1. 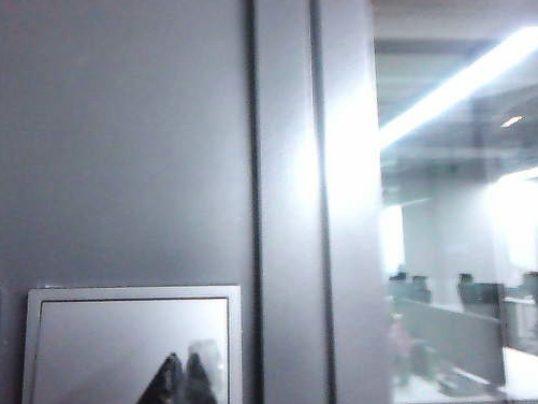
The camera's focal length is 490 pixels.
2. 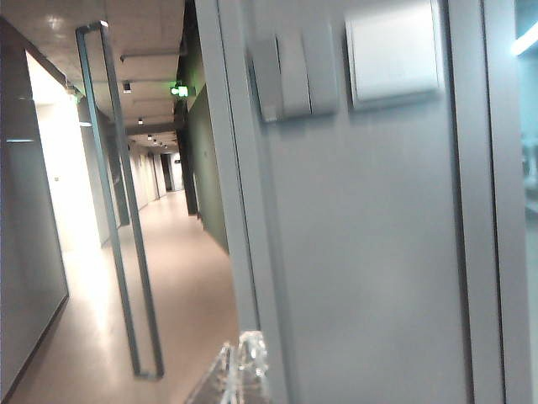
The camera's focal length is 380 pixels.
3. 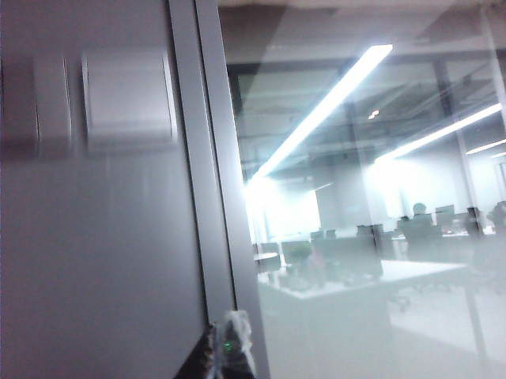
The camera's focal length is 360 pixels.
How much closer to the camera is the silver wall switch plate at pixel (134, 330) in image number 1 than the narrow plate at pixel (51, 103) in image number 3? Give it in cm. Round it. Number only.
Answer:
15
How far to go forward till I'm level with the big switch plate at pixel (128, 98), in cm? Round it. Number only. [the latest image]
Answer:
30
